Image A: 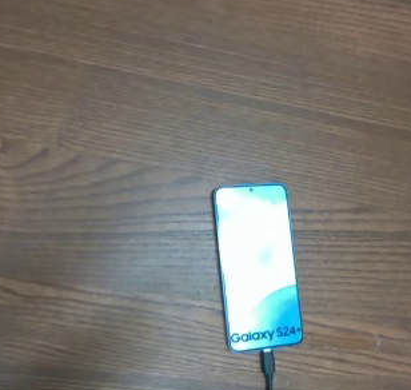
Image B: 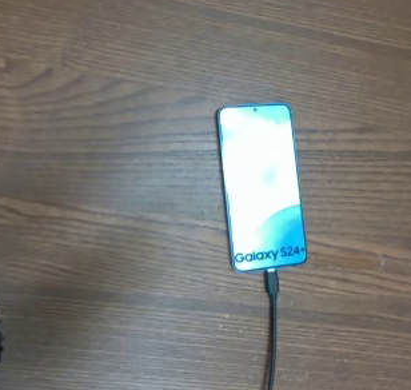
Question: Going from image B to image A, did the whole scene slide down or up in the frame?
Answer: Down

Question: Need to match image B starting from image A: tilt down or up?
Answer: Down

